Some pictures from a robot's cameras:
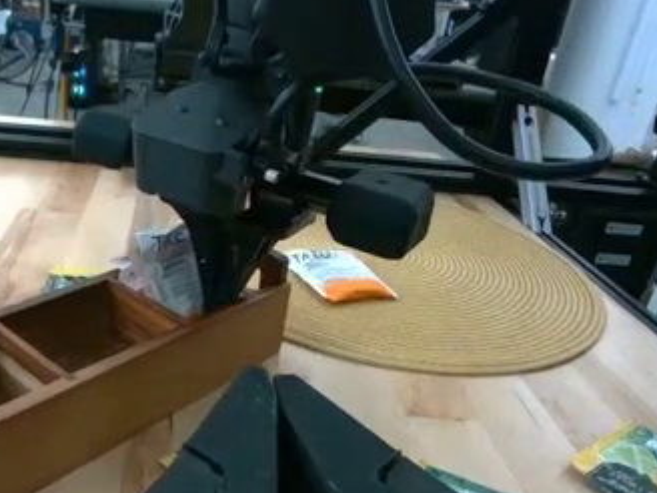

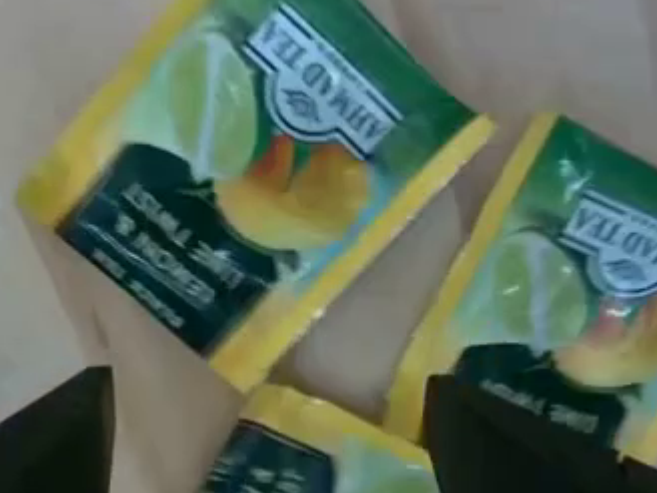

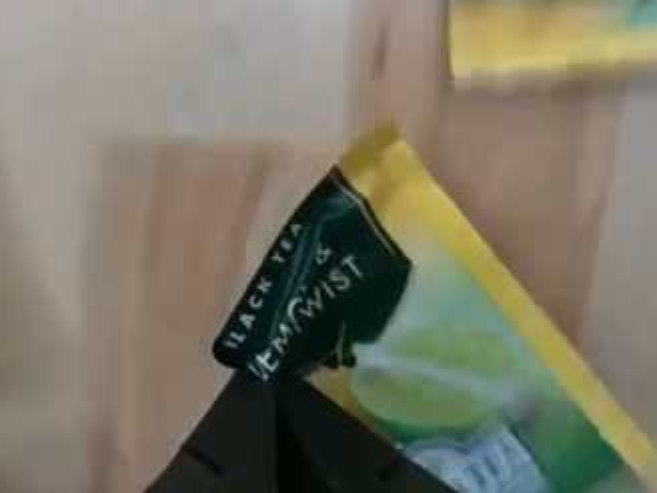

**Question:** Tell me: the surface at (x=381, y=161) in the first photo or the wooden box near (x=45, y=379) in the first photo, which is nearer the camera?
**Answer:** the wooden box near (x=45, y=379) in the first photo

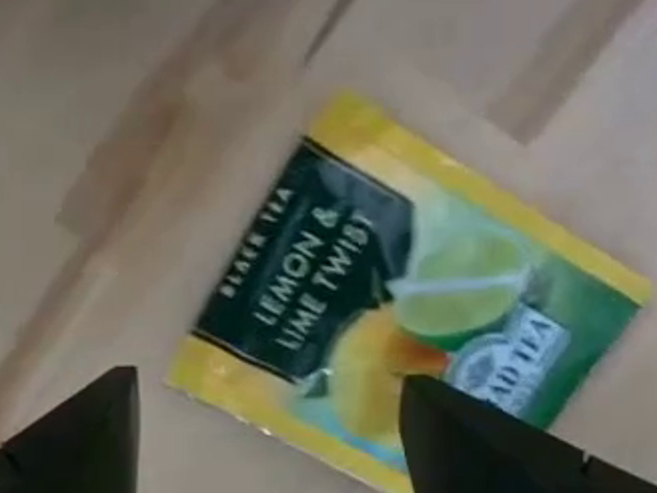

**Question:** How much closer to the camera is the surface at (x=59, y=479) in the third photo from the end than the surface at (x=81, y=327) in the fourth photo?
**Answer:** 5.3 cm

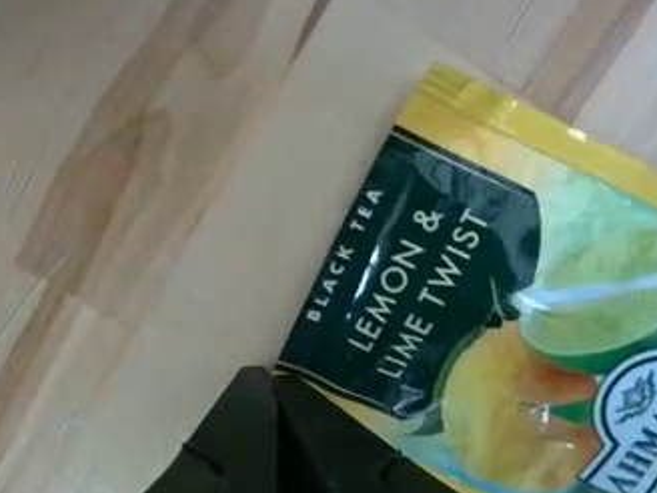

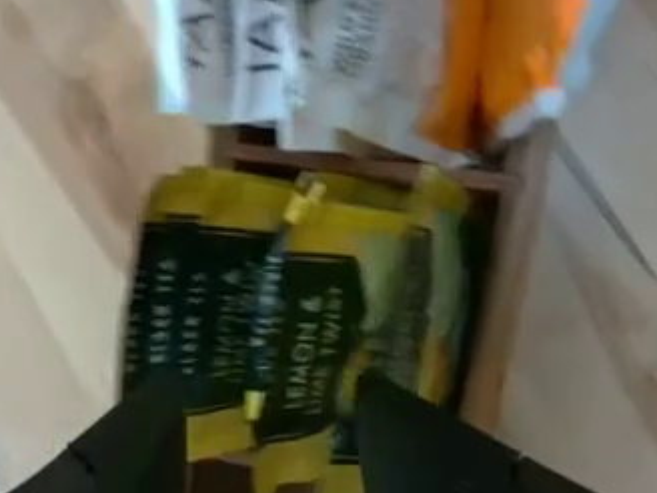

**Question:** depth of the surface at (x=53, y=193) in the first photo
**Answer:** 59.3 cm

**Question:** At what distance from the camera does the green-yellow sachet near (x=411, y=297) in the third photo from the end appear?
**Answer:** 13.4 cm

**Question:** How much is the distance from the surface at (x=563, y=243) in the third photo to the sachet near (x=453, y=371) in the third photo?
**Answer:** 2.9 cm

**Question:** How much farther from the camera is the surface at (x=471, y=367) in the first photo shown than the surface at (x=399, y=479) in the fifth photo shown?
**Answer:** 36.2 cm

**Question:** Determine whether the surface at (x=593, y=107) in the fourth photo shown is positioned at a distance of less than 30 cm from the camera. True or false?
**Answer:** true

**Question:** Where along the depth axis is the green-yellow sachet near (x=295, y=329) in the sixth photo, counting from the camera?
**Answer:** 12.9 cm

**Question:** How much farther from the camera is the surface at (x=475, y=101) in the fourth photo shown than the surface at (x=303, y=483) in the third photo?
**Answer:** 5.3 cm

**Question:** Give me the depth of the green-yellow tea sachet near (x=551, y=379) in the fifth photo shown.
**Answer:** 11.4 cm

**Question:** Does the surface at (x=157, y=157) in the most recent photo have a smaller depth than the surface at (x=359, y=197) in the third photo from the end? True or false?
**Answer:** false

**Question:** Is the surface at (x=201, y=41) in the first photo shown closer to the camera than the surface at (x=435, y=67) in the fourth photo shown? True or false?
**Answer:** false

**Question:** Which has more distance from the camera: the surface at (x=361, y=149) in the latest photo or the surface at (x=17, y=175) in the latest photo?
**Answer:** the surface at (x=17, y=175) in the latest photo

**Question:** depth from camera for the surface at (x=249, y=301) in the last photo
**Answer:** 12.6 cm

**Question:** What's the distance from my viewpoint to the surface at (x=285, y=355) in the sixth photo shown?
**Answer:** 12.9 cm

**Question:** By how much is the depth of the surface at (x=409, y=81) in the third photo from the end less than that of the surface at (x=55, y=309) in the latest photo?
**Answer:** 9.8 cm

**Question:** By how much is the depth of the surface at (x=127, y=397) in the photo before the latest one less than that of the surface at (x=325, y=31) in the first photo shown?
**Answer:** 13.0 cm

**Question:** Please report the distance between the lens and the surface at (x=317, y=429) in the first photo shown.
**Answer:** 8.2 cm

